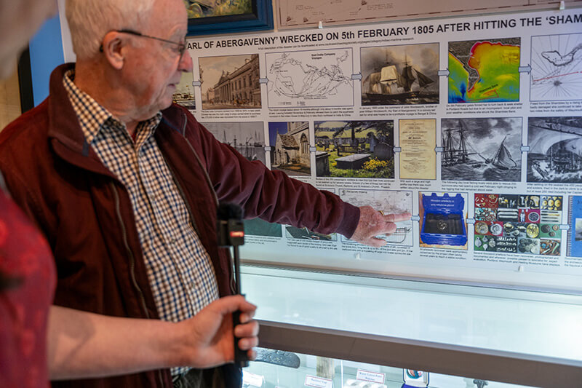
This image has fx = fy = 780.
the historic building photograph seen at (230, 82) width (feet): 0.5
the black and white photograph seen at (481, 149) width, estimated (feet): 0.5
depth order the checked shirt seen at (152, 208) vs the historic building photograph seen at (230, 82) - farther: historic building photograph
